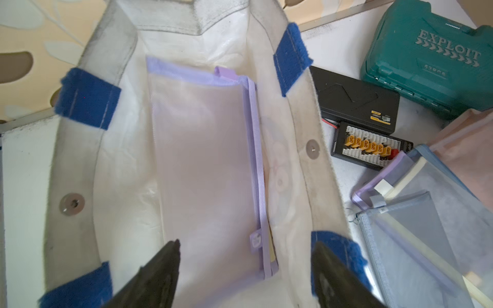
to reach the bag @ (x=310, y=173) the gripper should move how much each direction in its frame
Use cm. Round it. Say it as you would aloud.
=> Right: five centimetres, up: two centimetres, forward: five centimetres
